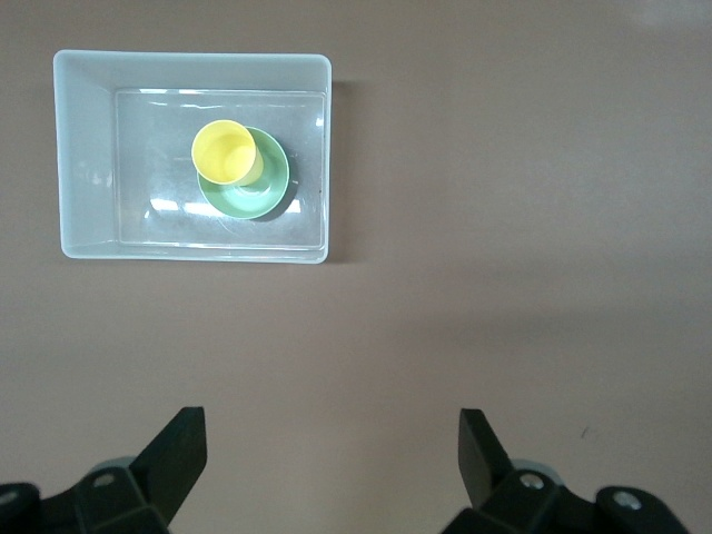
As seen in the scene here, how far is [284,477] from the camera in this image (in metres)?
0.64

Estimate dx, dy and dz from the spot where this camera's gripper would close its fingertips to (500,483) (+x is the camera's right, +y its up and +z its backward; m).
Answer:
(0.047, 0.008, 0.054)

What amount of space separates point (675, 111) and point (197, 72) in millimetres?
648

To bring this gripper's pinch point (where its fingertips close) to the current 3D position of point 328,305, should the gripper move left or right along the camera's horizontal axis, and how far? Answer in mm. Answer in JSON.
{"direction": "left", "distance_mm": 34}

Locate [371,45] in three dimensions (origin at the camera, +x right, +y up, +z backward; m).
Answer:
(0.016, 0.310, -0.586)

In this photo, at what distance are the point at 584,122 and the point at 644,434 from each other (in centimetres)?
46.6

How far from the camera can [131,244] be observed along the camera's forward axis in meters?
0.61

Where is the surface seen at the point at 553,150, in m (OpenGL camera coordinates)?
(0.271, 0.169, -0.599)

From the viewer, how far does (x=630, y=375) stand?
2.064ft

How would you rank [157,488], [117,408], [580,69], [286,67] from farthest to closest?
[117,408] > [580,69] > [286,67] > [157,488]

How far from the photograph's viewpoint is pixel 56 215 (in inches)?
23.89

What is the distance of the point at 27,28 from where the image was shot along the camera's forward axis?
1.915 feet

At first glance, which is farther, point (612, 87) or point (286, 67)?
point (612, 87)

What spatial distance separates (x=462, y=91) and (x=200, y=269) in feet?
1.45

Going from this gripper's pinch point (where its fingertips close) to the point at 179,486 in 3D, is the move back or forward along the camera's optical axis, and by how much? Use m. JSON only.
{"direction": "back", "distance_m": 0.034}

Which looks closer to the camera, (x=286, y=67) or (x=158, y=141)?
(x=286, y=67)

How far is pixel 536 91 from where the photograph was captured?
0.59 metres

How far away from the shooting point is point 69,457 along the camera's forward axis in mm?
640

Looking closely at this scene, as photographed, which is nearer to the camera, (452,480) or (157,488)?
(157,488)

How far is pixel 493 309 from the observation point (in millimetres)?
620

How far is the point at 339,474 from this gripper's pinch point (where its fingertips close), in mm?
536

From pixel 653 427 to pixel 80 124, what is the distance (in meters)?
0.90

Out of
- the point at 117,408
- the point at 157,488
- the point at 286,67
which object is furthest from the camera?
the point at 117,408

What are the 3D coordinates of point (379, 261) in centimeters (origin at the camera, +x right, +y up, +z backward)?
(2.9, 1.4, -61.3)

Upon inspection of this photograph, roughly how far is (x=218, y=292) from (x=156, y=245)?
110 mm

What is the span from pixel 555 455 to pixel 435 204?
416 mm

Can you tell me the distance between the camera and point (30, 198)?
604mm
